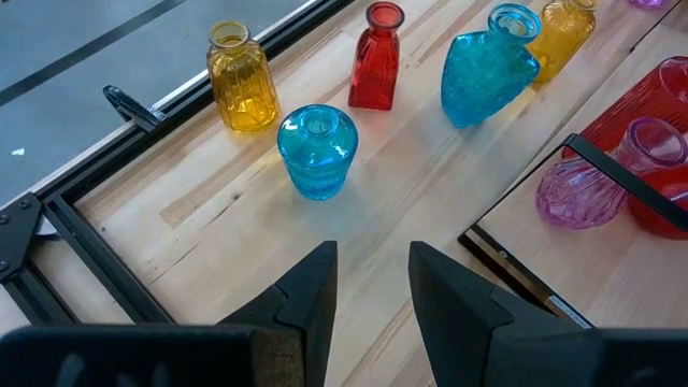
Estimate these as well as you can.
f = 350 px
Quick check: width of the yellow vase at <244, 92>? A rough figure will do.

approx. 6 cm

How big is the yellow vase at <244, 92> along its longest side? A rough figure will do.

approx. 11 cm

Where along the depth axis is the yellow vase at <244, 92>, counting from the camera? A rough figure will do.

approx. 34 cm

